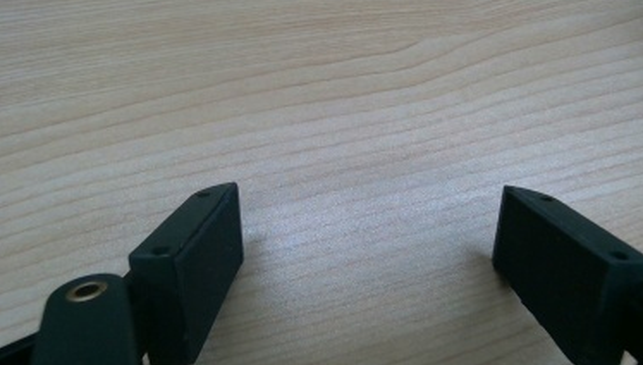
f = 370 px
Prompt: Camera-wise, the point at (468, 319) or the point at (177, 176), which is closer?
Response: The point at (468, 319) is closer to the camera.

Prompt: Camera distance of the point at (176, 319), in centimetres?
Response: About 6.5 centimeters.

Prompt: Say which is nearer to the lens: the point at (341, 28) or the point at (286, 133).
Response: The nearer one is the point at (286, 133).

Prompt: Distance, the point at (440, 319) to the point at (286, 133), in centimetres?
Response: The distance is about 7.5 centimeters.

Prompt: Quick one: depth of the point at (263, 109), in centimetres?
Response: The camera is 13.3 centimeters from the point at (263, 109).

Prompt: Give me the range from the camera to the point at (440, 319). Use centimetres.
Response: Around 9.8 centimeters.

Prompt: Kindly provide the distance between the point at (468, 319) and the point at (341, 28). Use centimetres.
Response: Around 11.8 centimeters.

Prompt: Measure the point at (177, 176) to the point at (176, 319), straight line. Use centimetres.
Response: Estimated: 6.4 centimeters.

